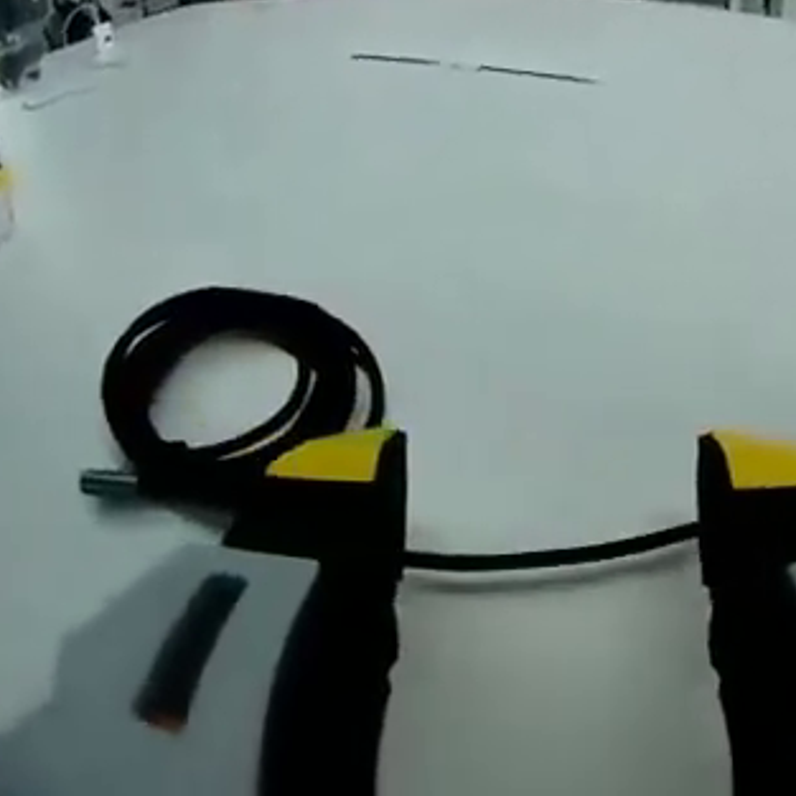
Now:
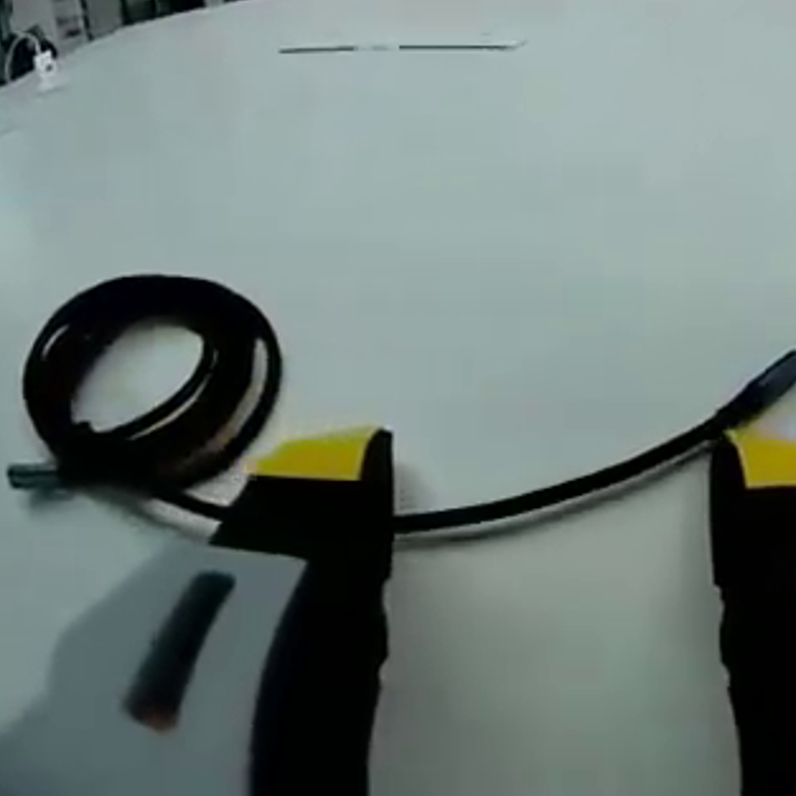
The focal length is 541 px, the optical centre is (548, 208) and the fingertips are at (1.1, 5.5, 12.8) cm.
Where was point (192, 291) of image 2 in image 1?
[285, 309]
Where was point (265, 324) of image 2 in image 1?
[367, 352]
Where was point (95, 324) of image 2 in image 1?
[176, 330]
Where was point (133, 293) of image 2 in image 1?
[222, 304]
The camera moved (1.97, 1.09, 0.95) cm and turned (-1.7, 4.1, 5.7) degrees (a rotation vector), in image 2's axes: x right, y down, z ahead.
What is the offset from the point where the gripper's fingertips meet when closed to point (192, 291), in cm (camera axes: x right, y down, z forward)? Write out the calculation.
Same point in image 1: (285, 309)
Lens distortion: too large to triangulate
Depth by eye ≈ 17.0 cm
Right of the camera ≈ -13.5 cm
Down from the camera ≈ 3.1 cm
Offset = (right, down, depth) - fingertips = (-13.5, 3.1, 17.0) - (1.1, 5.5, 12.8) = (-14.6, -2.4, 4.2) cm
Between the fingers? no
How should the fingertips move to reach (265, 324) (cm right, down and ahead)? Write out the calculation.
Same point in image 1: (367, 352)
Lens distortion: too large to triangulate
Depth by eye ≈ 16.0 cm
Right of the camera ≈ -9.5 cm
Down from the camera ≈ 3.9 cm
Offset = (right, down, depth) - fingertips = (-9.5, 3.9, 16.0) - (1.1, 5.5, 12.8) = (-10.6, -1.6, 3.2) cm
Between the fingers? no
